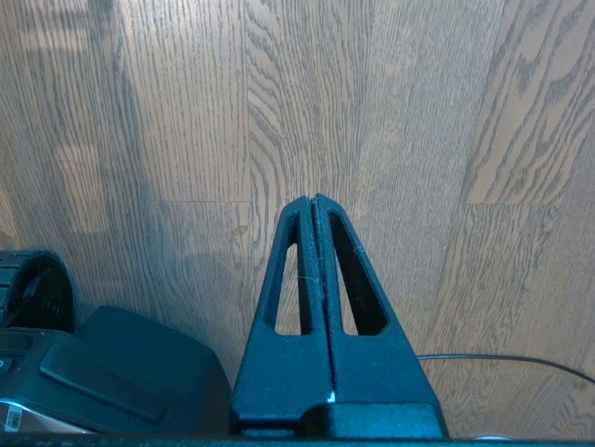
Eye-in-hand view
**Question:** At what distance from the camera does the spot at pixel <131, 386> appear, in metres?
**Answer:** 0.360 metres

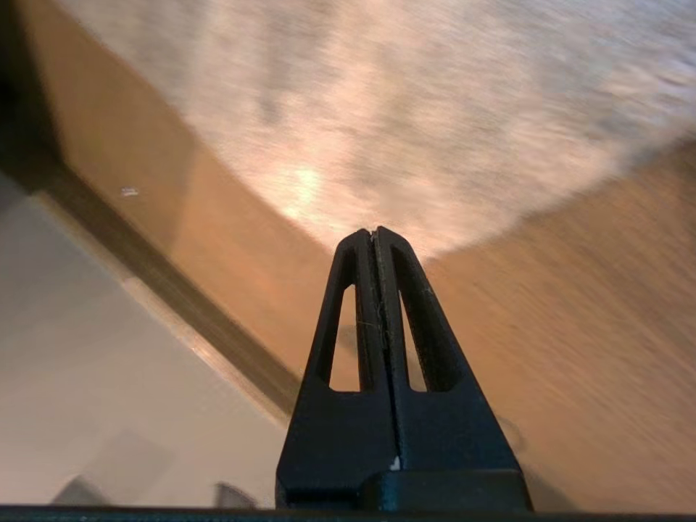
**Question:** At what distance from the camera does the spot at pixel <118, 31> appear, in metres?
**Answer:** 0.349 metres

